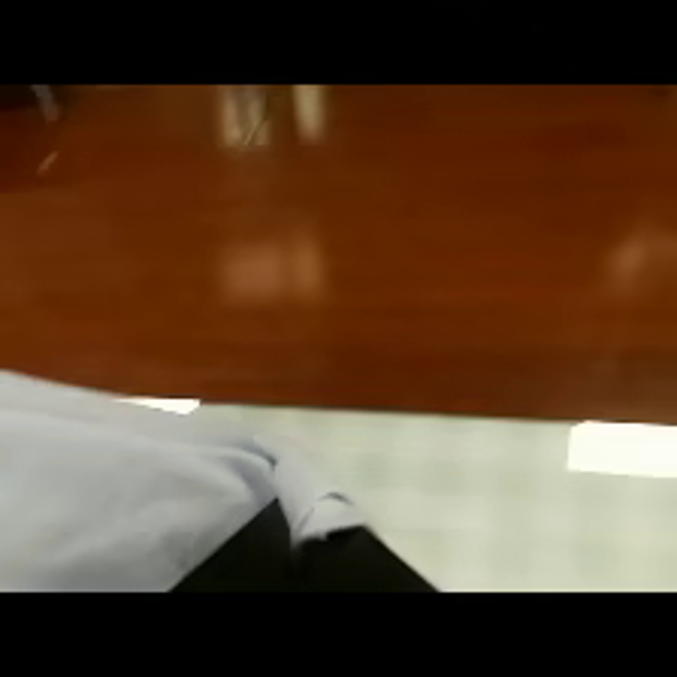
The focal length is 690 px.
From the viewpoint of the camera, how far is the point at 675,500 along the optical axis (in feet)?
1.796

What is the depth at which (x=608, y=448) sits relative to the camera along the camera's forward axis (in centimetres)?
59.8

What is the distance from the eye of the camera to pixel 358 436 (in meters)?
0.662

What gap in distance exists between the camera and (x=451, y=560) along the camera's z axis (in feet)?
1.808

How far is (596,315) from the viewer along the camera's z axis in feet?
2.680

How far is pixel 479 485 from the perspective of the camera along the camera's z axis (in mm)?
594

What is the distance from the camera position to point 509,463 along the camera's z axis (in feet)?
1.981

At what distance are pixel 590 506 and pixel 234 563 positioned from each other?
488 millimetres

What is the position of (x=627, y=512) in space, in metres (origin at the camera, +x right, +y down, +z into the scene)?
(0.262, 0.107, 0.546)

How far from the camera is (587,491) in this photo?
1.864 ft

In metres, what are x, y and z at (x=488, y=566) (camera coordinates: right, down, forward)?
(0.152, 0.149, 0.541)

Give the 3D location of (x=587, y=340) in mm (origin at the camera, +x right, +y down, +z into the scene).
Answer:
(338, -42, 798)

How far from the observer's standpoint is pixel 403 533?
0.576m
